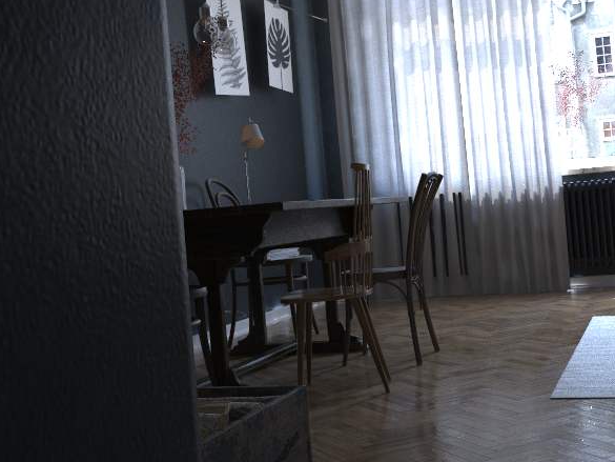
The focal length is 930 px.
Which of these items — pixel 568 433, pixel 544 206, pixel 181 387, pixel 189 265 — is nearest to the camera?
pixel 181 387

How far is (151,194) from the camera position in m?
1.27

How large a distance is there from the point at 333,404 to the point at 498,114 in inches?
144

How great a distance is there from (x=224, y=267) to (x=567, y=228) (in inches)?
150

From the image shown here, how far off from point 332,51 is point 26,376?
610 centimetres

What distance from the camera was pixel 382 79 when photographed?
22.3 feet

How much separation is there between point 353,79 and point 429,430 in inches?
176

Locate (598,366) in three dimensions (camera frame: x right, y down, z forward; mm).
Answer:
(1110, 517, 3534)

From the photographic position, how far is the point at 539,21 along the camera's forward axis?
20.8 ft

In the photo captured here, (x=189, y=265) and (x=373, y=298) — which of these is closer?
(x=189, y=265)

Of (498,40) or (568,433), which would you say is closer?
(568,433)

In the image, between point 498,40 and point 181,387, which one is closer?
point 181,387

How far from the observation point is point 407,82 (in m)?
6.72

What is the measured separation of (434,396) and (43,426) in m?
2.41

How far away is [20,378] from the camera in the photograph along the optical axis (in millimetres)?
999

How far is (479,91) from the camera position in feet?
21.5

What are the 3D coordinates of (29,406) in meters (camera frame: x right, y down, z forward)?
(-0.29, 0.19, 1.01)

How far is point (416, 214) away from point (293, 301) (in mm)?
871

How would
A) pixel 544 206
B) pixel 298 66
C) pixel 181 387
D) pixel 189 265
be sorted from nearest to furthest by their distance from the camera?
pixel 181 387
pixel 189 265
pixel 544 206
pixel 298 66

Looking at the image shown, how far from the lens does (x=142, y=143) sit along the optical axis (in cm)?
125

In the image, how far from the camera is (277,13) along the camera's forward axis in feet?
20.4

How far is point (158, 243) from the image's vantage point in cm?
128

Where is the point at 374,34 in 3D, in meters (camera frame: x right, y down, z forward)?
(0.49, -1.45, 6.78)
